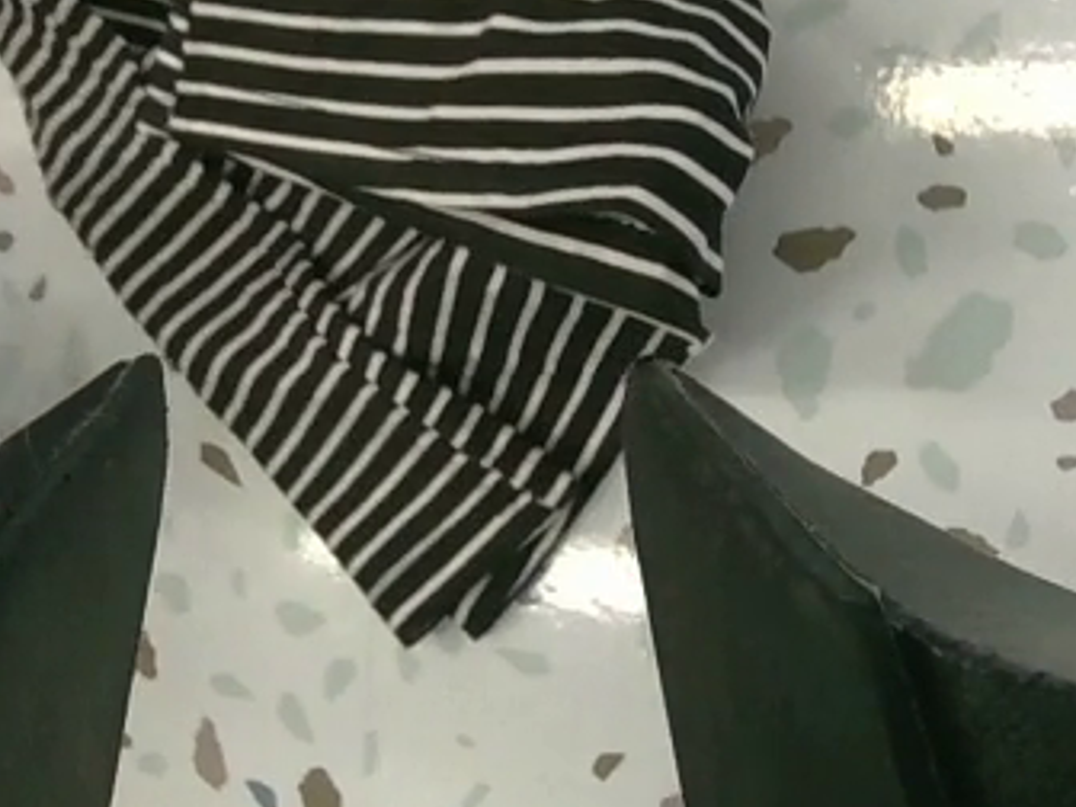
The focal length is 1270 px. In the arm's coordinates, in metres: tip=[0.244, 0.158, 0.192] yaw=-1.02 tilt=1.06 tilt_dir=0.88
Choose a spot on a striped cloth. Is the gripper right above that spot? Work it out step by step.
Striped cloth: at (389, 68)
Spot straight below the gripper: (776, 373)
Offset right in the image ≈ -0.064 m
Offset up in the image ≈ 0.068 m
Image right, in the arm's axes = (cos(yaw), sin(yaw)) = (cos(-1.02), sin(-1.02)) = (0.523, -0.852)
Image up, in the arm's axes = (-sin(yaw), cos(yaw)) = (0.852, 0.523)
Move = offset right × image right + offset up × image up = -0.064 × (0.523, -0.852) + 0.068 × (0.852, 0.523) = (0.024, 0.090) m
New position = tip + move = (0.244, 0.158) + (0.024, 0.090) = (0.268, 0.248) m
Length of the move = √(0.024² + 0.090²) = 0.093 m
Lined up (within 0.02 m)? 0.093 ≥ 0.02, so no
